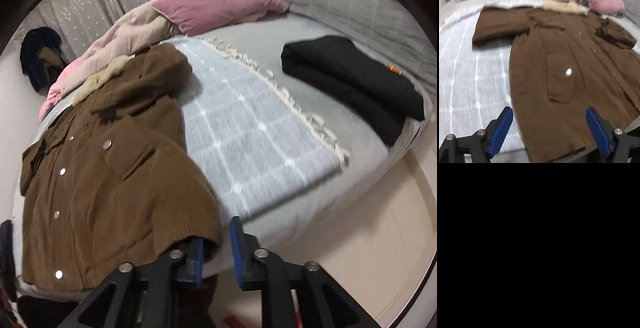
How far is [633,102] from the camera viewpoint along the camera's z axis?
251 mm

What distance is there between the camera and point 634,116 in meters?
0.23

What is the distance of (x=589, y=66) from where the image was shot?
301mm

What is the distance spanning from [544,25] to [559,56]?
0.18 meters

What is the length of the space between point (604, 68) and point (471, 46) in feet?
1.34

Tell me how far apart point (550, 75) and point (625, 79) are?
0.26 meters

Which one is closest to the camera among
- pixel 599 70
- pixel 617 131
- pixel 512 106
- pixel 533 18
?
pixel 617 131

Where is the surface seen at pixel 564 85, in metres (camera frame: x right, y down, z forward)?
(0.054, 0.009, 0.251)

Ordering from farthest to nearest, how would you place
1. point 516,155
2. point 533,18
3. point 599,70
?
point 533,18 > point 599,70 > point 516,155

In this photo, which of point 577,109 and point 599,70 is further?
point 599,70

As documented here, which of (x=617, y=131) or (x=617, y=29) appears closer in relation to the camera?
(x=617, y=131)

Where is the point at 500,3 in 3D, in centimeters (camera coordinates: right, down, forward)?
(-25.5, -48.8, 58.5)

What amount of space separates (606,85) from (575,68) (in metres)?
0.10

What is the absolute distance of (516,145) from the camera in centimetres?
16.8

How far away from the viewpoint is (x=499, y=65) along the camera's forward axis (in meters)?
0.27

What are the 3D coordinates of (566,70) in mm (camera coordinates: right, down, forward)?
(65, -26, 278)

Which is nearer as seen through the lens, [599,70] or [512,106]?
[512,106]

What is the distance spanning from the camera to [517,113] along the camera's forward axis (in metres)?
0.20

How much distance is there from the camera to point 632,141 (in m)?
0.06

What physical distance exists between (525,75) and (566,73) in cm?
9.7

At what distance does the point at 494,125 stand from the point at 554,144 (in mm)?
127

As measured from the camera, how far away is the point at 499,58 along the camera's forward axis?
0.28m

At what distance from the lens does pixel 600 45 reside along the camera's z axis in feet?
1.26
